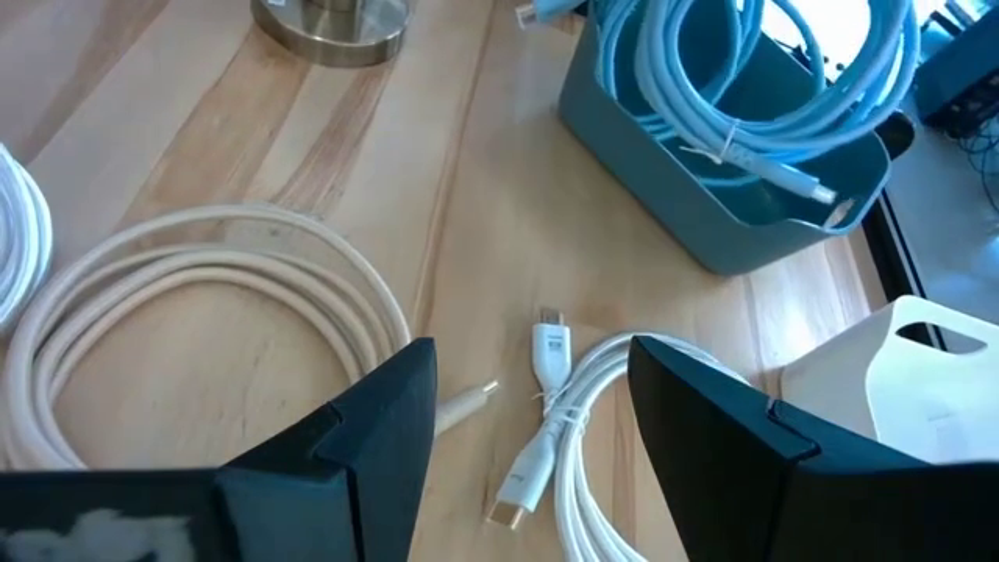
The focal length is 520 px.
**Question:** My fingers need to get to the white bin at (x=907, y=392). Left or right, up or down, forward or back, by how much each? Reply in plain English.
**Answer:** To get to the white bin at (x=907, y=392): 9.8 in right, 4.9 in down and 7.2 in forward.

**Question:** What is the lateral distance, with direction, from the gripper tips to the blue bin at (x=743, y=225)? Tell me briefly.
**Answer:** Roughly 5.2 in right.

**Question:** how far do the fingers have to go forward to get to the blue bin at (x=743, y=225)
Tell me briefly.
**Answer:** Approx. 7.6 in.

